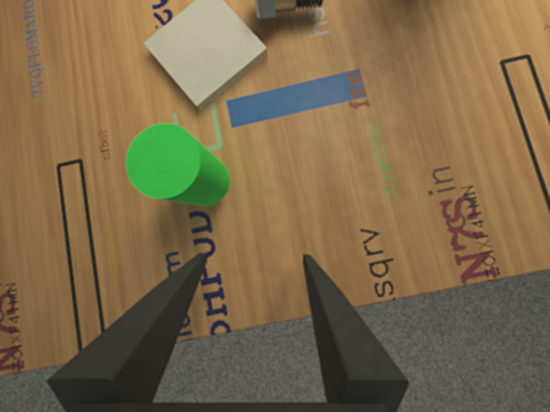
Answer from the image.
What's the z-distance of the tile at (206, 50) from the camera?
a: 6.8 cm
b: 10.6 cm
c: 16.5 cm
c

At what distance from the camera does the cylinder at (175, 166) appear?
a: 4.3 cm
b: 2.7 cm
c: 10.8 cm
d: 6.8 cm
c

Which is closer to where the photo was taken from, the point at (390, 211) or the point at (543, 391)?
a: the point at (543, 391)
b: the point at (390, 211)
b

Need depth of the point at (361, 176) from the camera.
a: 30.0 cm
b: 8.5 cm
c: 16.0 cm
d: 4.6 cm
c

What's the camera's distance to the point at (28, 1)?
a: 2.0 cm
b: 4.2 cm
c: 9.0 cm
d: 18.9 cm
d

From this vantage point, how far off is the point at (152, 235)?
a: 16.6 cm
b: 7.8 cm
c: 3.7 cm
a

